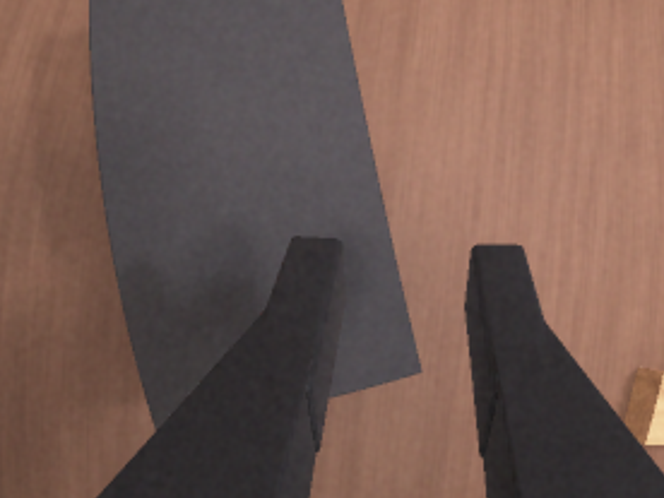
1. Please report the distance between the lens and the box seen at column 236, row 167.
approx. 14.8 centimeters
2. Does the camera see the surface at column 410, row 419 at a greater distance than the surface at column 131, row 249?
yes
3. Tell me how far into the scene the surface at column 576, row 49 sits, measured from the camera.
approx. 21.8 centimeters
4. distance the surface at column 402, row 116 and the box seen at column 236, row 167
approx. 8.3 centimeters
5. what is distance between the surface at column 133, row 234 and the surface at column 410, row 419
approx. 12.4 centimeters
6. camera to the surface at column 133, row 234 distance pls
approx. 14.3 centimeters
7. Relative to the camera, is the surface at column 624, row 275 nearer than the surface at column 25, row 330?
no
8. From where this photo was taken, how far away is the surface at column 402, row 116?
approx. 20.4 centimeters
